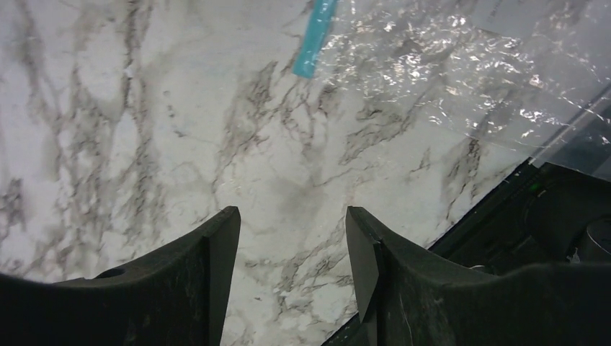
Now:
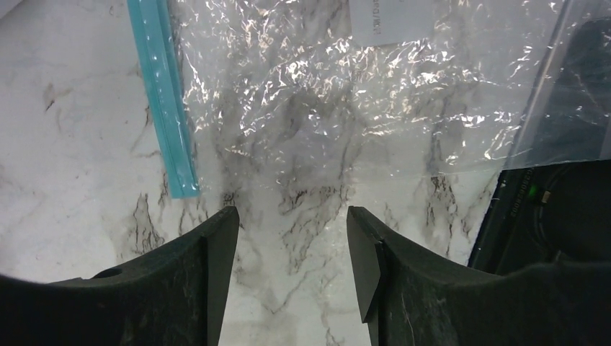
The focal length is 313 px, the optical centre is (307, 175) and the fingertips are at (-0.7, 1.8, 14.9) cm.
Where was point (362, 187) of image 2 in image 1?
[419, 126]
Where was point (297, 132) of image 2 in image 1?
[398, 66]
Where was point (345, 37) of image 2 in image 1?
[466, 14]
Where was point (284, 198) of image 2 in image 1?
[364, 108]
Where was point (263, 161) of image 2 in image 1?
[364, 76]
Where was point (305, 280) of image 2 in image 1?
[347, 174]
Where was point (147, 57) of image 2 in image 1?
out of view
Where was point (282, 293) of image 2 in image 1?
[326, 174]
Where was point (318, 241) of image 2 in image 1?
[370, 150]
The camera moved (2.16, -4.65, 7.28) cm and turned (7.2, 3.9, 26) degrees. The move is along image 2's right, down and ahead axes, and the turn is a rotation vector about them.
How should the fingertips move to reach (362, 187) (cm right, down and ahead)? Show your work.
In image 1: (419, 126)
Lens distortion: small
With the camera's turn undone = (419, 126) rotated by (-7.2, -3.9, -26) degrees = (371, 127)
Disparity in y = 127 − 187 = -60 px
Pixels from centre = 127 − 175 = -48 px
Depth = (focal length × move down − pixels from centre × move ahead) ÷ disparity = (313 × (-4.65) − (-48) × 7.28) ÷ (-60) = (-1455.45 − (-349.44)) ÷ (-60) = -1106.01 ÷ (-60) = 18.4 cm
Right of the camera = (x − centre x) × depth ÷ focal length = (362 − 307) × 18.4 ÷ 313 = 3.2 cm
Down from the camera = (y − centre y) × depth ÷ focal length = (187 − 175) × 18.4 ÷ 313 = 0.7 cm
Offset = (right, down, depth) − fingertips = (3.2, 0.7, 18.4) − (-0.7, 1.8, 14.9) = (3.9, -1.1, 3.5) cm
Between the fingers? no
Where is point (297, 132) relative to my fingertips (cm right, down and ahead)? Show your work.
In image 1: (398, 66)
Lens distortion: small
With the camera's turn undone = (398, 66) rotated by (-7.2, -3.9, -26) degrees = (328, 86)
Disparity in y = 86 − 132 = -46 px
Pixels from centre = 86 − 175 = -89 px
Depth = (focal length × move down − pixels from centre × move ahead) ÷ disparity = (313 × (-4.65) − (-89) × 7.28) ÷ (-46) = (-1455.45 − (-647.92)) ÷ (-46) = -807.53 ÷ (-46) = 17.6 cm
Right of the camera = (x − centre x) × depth ÷ focal length = (297 − 307) × 17.6 ÷ 313 = -0.6 cm
Down from the camera = (y − centre y) × depth ÷ focal length = (132 − 175) × 17.6 ÷ 313 = -2.4 cm
Offset = (right, down, depth) − fingertips = (-0.6, -2.4, 17.6) − (-0.7, 1.8, 14.9) = (0.1, -4.2, 2.7) cm
Between the fingers? no
